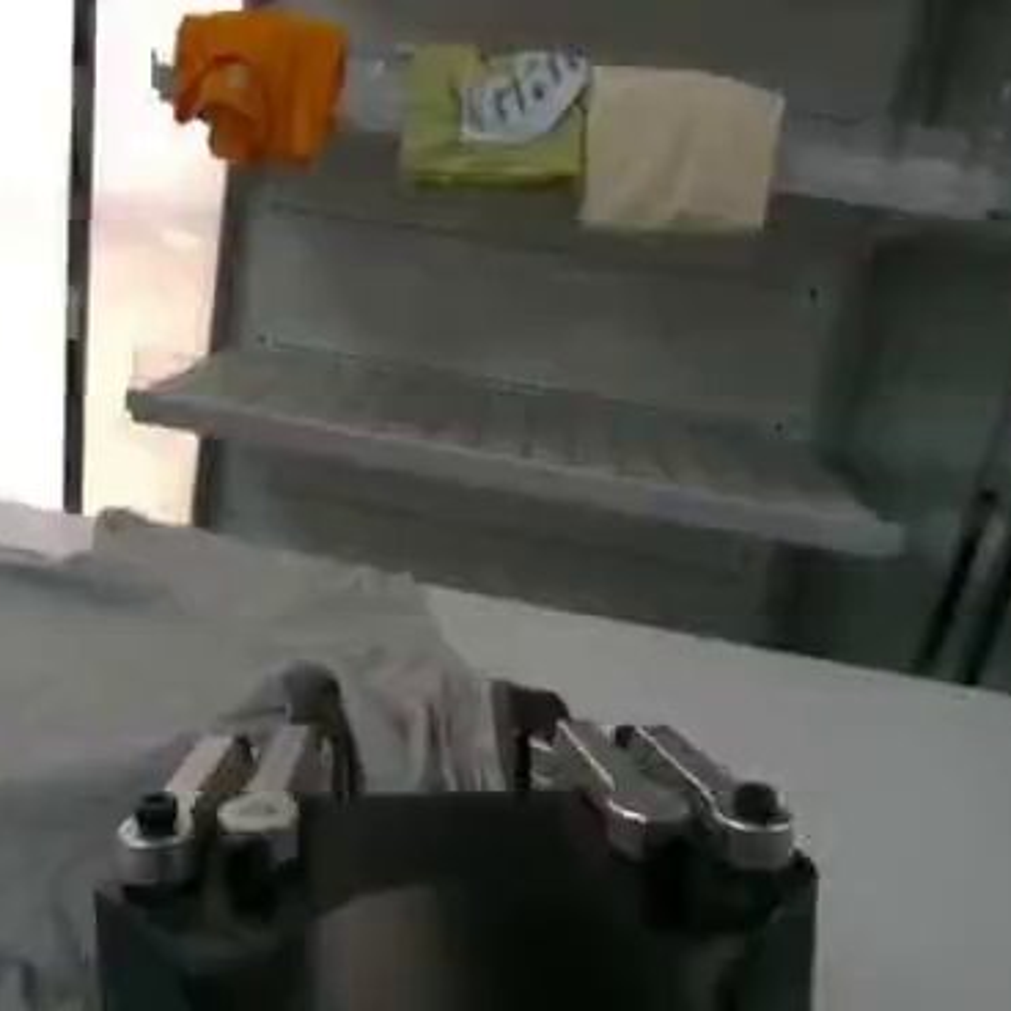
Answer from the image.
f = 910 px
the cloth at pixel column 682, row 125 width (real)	189 mm
